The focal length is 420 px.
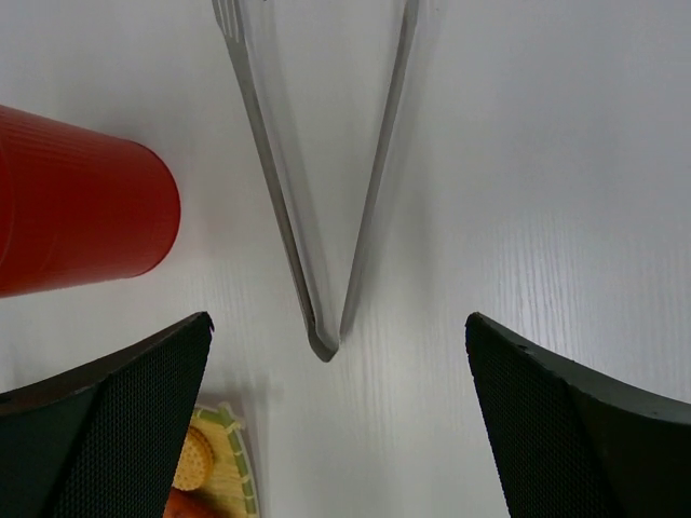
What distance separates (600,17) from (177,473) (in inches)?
16.12

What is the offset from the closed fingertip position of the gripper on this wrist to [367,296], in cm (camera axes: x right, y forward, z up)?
(1.9, 13.8, -0.3)

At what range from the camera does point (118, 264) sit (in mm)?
268

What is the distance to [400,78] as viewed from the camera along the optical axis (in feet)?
0.891

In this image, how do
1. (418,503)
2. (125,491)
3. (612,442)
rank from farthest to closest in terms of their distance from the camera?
1. (418,503)
2. (125,491)
3. (612,442)

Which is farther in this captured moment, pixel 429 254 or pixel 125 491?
pixel 429 254

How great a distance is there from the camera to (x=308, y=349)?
0.298 meters

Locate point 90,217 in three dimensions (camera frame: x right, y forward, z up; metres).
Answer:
(-0.139, 0.228, 0.025)

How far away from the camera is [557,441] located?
0.284ft

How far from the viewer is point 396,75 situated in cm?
27.2

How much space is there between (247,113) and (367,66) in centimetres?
8.8

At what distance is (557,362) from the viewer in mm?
101

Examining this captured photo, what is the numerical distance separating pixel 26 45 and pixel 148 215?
0.189 metres

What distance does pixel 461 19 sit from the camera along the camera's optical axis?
0.262 meters

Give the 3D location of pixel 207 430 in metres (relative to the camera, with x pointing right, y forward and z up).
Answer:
(-0.099, 0.302, -0.120)

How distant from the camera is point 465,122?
0.872 ft

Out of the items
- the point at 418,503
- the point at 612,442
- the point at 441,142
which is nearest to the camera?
the point at 612,442

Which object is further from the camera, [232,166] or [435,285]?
[232,166]

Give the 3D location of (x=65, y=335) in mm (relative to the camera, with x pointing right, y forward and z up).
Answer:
(-227, 340, -59)

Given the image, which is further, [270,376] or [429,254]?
[270,376]

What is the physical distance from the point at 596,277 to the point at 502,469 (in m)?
0.186

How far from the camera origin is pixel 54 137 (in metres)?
0.219

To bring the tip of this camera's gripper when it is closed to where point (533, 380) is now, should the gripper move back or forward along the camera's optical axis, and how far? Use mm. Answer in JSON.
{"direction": "back", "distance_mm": 52}

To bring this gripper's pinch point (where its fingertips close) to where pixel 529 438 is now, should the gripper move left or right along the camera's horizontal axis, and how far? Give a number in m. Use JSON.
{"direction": "right", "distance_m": 0.047}

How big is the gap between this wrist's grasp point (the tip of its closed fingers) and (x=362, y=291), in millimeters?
139

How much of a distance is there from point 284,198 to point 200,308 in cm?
10.4

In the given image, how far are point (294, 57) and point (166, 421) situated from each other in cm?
25.0
